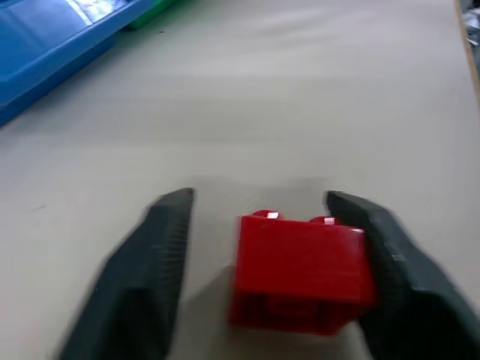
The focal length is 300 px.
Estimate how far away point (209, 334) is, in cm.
8.0
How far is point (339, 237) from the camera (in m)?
0.075
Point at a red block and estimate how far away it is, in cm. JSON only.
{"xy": [304, 277], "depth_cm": 6.5}
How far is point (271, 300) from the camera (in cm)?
6.7
